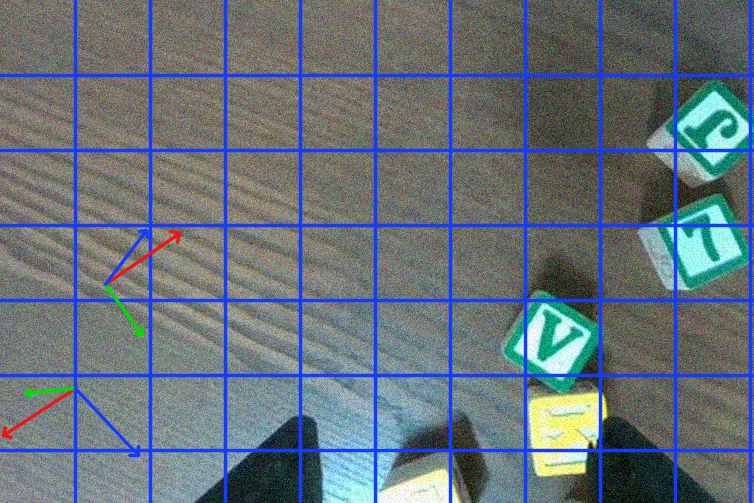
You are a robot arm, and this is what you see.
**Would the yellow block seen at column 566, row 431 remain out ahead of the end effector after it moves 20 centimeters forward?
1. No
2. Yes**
1

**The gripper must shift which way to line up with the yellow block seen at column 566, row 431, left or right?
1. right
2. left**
1

